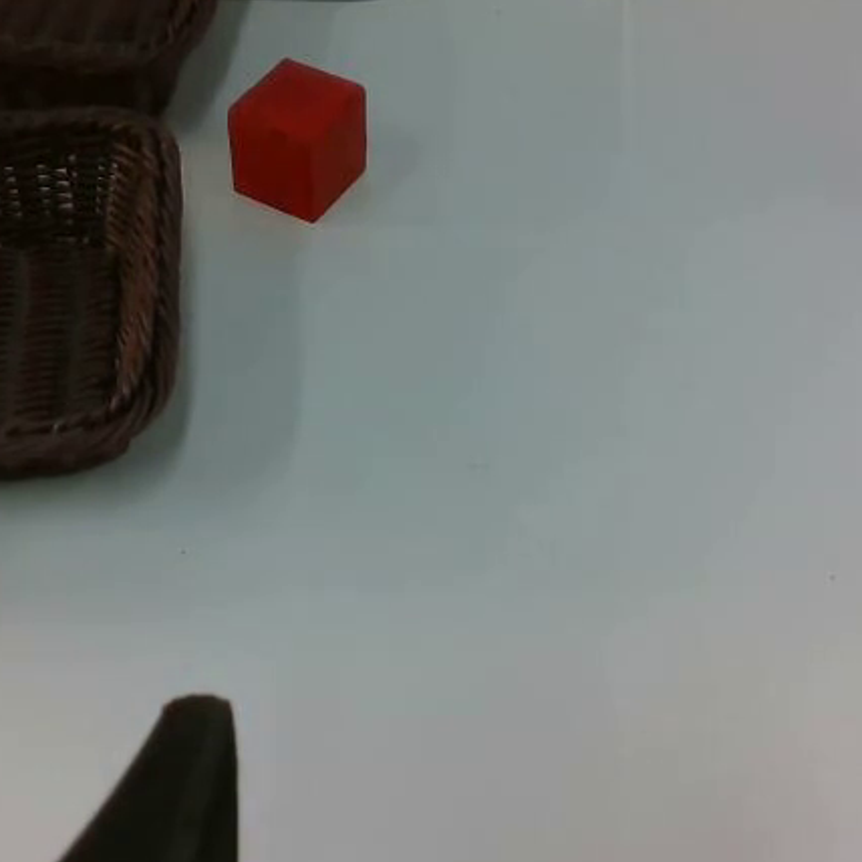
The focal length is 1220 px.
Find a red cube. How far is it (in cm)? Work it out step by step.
Location: (297, 135)
Opposite edges: (271, 209), (322, 69)
Span in pixels = sqrt((322 - 271)^2 + (209 - 69)^2) = 149 px
Physical span: about 6.9 cm
Depth = focal length * physical span / span in pixels = 1220 * 6.9 / 149 = 56.5 cm
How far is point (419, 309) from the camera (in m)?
0.551
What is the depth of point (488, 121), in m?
0.638
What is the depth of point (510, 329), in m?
0.540
